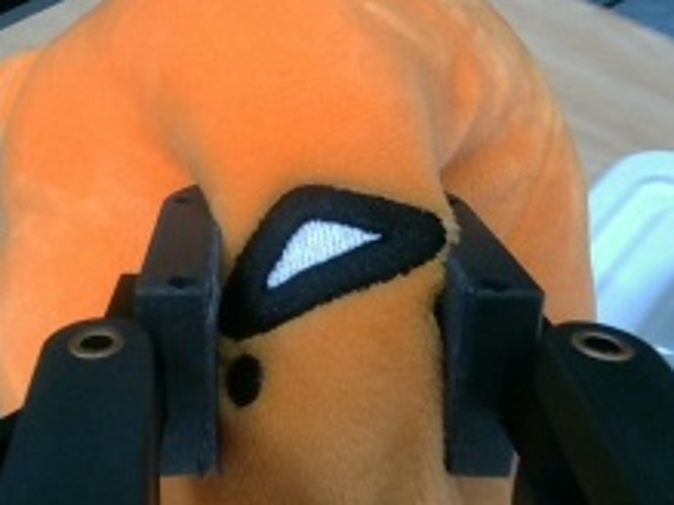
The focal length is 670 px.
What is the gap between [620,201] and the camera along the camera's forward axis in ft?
1.333

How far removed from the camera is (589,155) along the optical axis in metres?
0.430

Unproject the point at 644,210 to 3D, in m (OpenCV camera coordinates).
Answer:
(0.171, -0.025, 0.404)

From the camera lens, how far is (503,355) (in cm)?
8.1

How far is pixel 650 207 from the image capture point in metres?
0.405

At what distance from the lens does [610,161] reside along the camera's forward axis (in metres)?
0.428

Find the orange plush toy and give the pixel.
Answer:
(281, 103)

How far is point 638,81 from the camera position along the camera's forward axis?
47.3cm

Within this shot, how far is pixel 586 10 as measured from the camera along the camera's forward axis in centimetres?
52.2

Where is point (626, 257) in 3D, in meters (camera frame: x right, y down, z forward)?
(0.153, 0.001, 0.384)

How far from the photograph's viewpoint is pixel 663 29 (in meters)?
1.482
